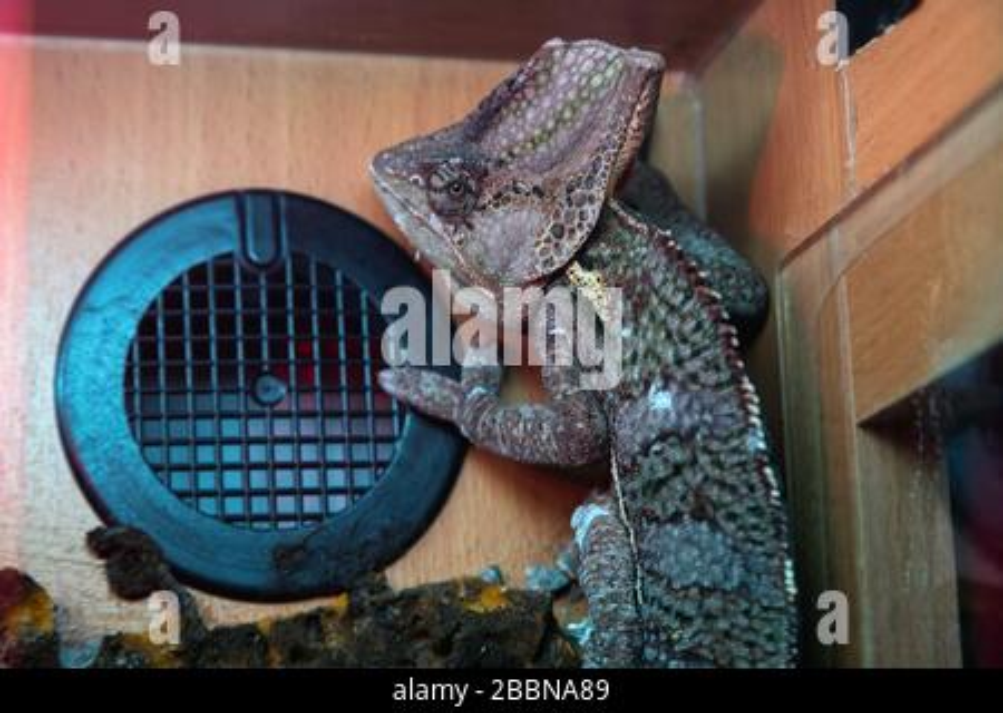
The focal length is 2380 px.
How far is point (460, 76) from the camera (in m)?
0.444
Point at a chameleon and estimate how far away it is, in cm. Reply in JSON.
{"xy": [674, 362], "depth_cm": 40.0}
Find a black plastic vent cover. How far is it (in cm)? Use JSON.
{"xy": [252, 397], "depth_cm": 41.8}
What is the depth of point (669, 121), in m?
0.458
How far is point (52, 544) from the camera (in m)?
0.410
